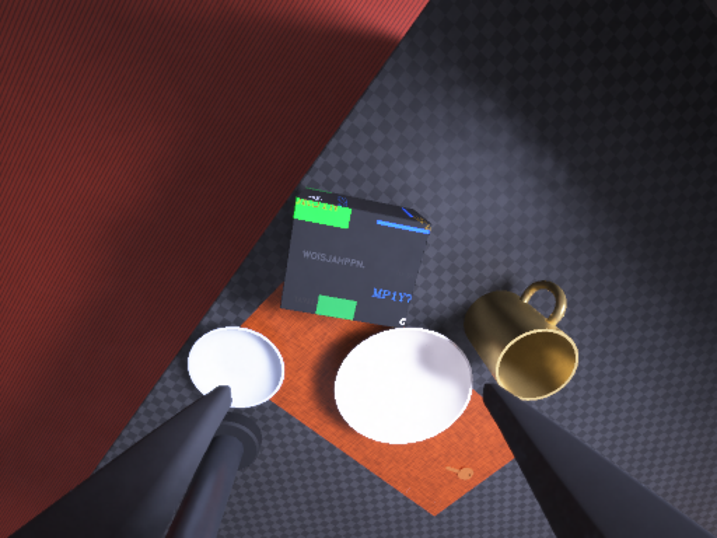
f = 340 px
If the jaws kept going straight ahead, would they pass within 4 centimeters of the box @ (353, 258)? Yes
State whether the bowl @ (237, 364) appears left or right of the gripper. Left
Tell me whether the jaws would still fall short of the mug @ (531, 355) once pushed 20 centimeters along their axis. Yes
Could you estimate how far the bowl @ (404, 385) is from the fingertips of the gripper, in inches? 15.5 inches
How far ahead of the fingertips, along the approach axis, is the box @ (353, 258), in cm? 22.5 centimeters
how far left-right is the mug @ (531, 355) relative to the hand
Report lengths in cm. 21.4 centimeters to the right
